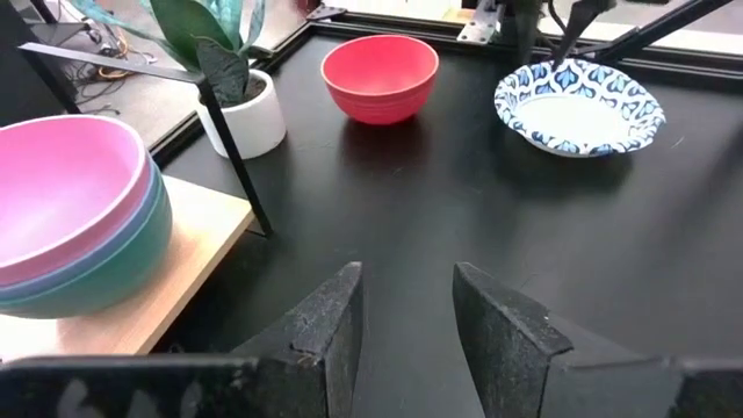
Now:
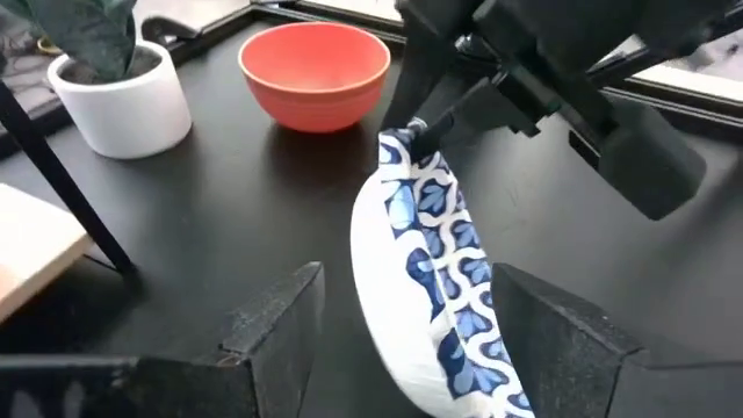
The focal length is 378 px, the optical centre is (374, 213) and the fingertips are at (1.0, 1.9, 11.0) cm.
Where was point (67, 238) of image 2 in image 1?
[240, 215]
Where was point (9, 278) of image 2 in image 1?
[206, 251]
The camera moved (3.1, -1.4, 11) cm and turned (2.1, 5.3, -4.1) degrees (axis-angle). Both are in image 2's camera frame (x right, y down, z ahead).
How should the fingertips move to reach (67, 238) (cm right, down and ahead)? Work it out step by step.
In image 1: (240, 215)
Lens distortion: small
Without the rotation = (240, 215) rotated by (-2.1, -5.3, 4.1) degrees = (199, 218)
Shift in x = 199 − 67 = 132 px
Pixels from centre = 199 − 374 = -175 px
Depth = (focal length × move right − pixels from centre × move ahead) / shift = (378 × 3.1 − (-175) × 11) / 132 = (1171.8 − (-1925)) / 132 = 3096.8 / 132 = 23.5 cm
Right of the camera ≈ -19.4 cm
Down from the camera ≈ 1.6 cm
Offset = (right, down, depth) − fingertips = (-19.4, 1.6, 23.5) − (1.0, 1.9, 11.0) = (-20.4, -0.3, 12.5) cm
Between the fingers? no
